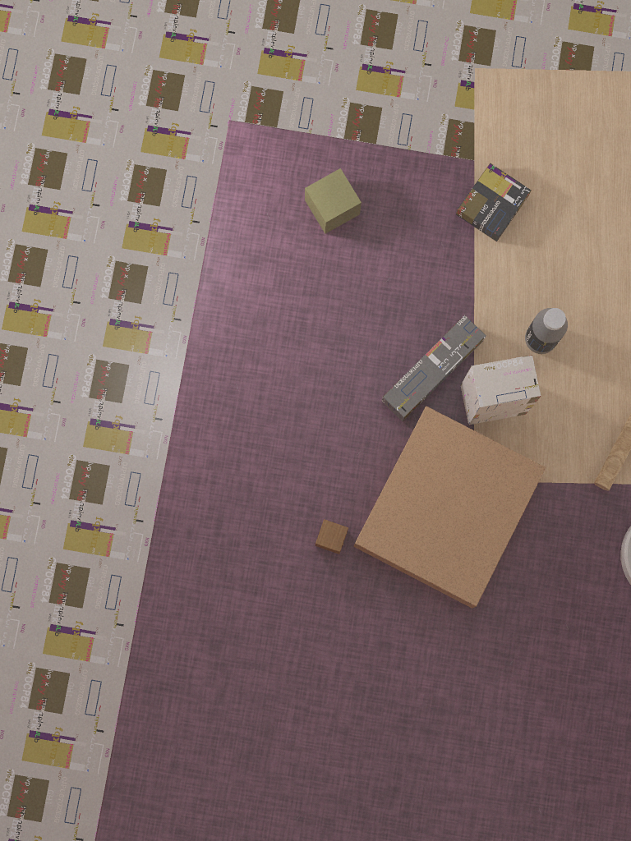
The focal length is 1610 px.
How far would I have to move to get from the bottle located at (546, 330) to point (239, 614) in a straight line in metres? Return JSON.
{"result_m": 0.6}
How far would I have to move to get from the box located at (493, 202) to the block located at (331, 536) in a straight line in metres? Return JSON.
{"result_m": 0.6}
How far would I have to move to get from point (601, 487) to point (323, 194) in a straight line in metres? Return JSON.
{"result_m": 0.6}
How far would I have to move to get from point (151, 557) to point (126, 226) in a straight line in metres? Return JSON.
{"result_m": 1.0}
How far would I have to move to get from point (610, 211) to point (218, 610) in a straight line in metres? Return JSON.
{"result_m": 0.9}
